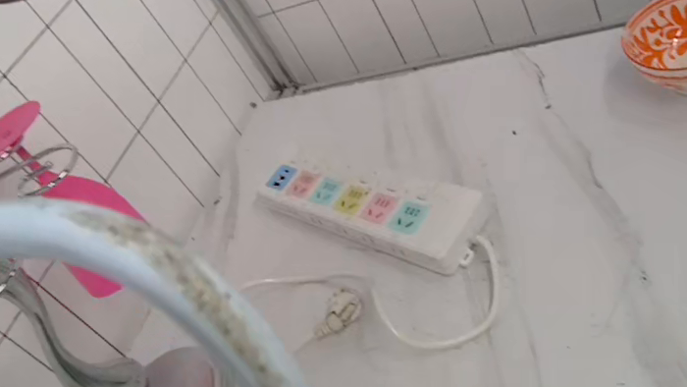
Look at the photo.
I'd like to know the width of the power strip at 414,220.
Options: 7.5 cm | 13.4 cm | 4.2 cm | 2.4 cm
7.5 cm
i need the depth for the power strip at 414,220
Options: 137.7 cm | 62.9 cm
62.9 cm
